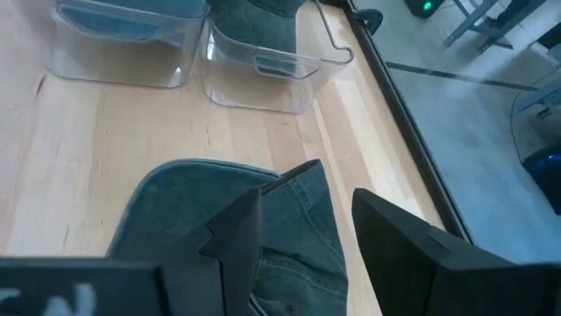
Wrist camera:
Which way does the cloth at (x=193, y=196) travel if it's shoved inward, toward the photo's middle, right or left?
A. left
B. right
B.

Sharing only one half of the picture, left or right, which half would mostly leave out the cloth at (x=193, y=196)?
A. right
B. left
A.

